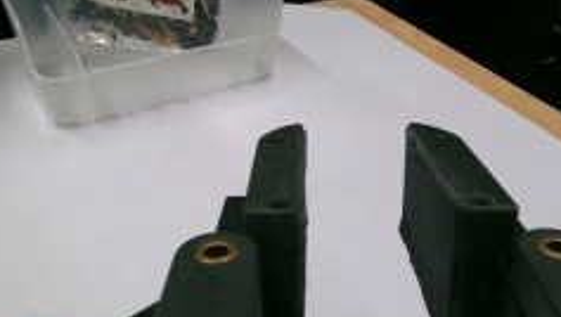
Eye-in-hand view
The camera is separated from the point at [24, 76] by 50.4cm.
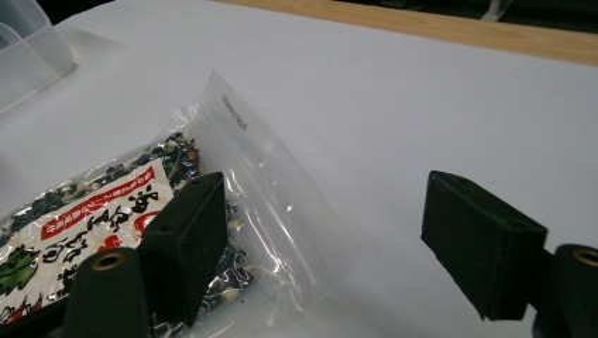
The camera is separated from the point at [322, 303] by 15.2cm.
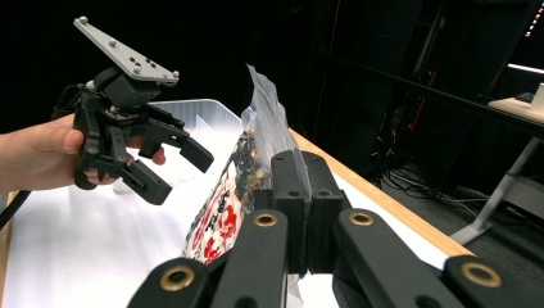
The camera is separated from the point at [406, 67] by 176.1cm.
